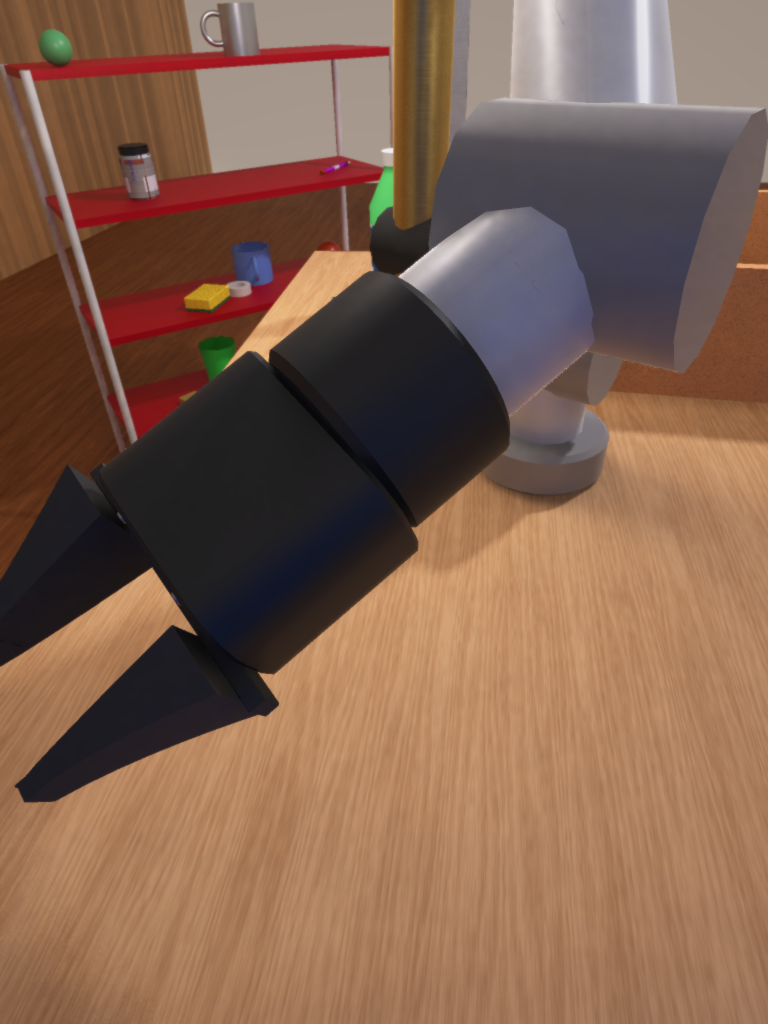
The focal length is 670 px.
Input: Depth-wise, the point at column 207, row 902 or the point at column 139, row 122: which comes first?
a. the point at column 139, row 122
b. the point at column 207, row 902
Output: b.
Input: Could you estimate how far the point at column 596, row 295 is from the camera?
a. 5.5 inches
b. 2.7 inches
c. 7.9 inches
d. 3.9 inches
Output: c.
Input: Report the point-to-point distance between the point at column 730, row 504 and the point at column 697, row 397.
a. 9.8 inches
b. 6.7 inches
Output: b.
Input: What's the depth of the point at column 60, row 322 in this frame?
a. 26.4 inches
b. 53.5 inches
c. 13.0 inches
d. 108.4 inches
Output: d.
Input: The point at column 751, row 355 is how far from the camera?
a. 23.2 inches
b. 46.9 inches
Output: a.
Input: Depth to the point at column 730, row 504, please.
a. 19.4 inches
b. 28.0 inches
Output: a.
